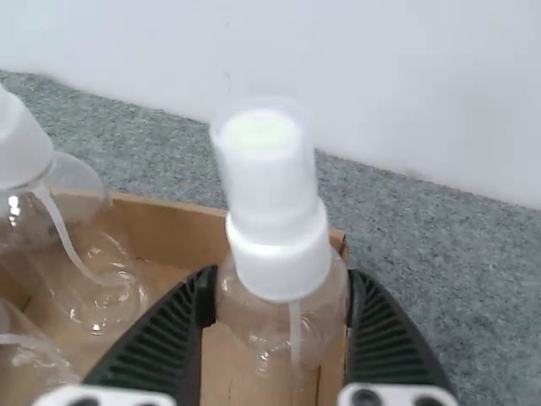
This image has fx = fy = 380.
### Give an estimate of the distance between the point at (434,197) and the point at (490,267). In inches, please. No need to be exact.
roughly 2 in

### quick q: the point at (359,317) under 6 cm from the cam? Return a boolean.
false

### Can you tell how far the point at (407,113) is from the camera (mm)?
roughly 253 mm

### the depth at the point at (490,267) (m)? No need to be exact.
roughly 0.24 m

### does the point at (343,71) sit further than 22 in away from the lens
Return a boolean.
false

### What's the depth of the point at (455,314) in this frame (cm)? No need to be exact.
roughly 21 cm

